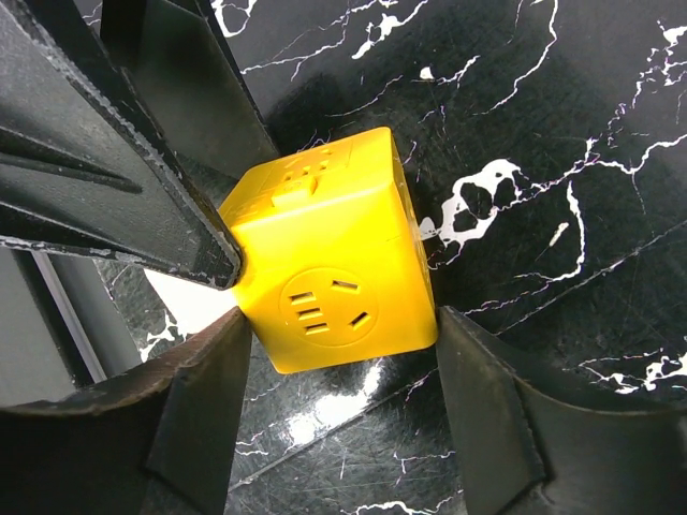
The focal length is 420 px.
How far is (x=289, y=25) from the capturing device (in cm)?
20.6

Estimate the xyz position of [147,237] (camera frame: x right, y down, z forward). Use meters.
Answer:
(-0.053, -0.006, 0.111)

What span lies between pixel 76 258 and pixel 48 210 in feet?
0.492

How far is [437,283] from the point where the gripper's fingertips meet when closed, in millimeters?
53

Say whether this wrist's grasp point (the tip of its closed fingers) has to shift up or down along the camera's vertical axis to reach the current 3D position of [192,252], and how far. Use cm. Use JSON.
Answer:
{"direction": "up", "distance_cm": 2.2}

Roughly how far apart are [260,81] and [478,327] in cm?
16.2

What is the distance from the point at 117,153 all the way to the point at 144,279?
0.450 ft

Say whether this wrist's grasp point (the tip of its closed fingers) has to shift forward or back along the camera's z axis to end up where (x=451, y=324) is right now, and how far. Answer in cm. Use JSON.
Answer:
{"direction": "back", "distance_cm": 2.5}

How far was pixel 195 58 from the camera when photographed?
5.77 inches

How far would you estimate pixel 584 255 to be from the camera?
169mm

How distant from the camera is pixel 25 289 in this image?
0.236 meters

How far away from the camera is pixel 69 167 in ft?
0.325

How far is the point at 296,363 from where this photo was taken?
14.3 centimetres

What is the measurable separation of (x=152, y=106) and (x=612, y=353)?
20.2 cm

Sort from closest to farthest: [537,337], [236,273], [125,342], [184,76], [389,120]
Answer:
[236,273], [184,76], [537,337], [389,120], [125,342]

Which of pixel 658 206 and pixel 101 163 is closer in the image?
pixel 101 163

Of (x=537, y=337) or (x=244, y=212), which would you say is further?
(x=537, y=337)

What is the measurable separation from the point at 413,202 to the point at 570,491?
0.139 meters

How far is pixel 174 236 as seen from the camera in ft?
0.362

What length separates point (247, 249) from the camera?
120 mm

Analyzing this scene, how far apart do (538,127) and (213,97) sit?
0.432ft

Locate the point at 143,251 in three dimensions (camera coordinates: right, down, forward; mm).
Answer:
(-55, -3, 113)

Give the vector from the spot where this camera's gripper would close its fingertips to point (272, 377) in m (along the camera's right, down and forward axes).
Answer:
(-0.034, 0.035, 0.049)

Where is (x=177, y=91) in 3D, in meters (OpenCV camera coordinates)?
(-0.063, -0.063, 0.154)

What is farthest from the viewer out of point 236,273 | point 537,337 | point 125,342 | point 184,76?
point 125,342

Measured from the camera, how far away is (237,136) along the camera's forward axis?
16.3 centimetres

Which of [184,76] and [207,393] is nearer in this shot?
[207,393]
